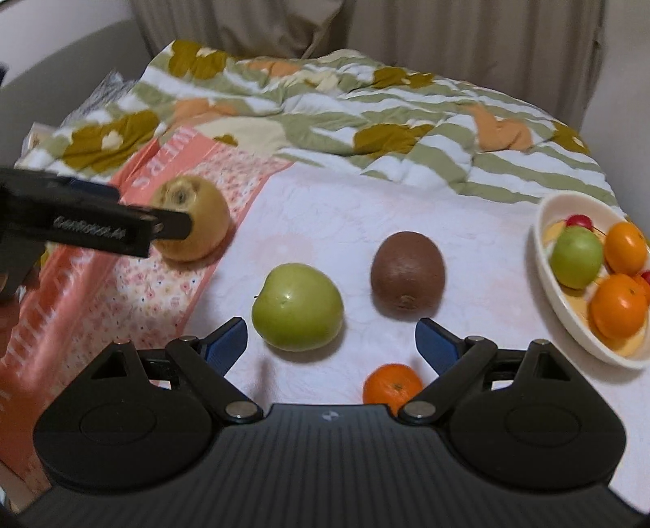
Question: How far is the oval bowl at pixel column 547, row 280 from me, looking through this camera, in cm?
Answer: about 18.8 centimetres

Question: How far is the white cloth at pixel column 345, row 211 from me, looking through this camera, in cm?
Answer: about 27.1 centimetres

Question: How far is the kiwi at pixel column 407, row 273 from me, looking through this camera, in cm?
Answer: about 18.6 centimetres

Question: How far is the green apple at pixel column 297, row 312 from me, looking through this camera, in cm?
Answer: about 16.4 centimetres

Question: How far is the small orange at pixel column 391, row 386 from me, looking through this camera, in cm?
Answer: about 14.8 centimetres

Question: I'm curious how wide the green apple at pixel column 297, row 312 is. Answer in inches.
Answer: about 2.1 inches

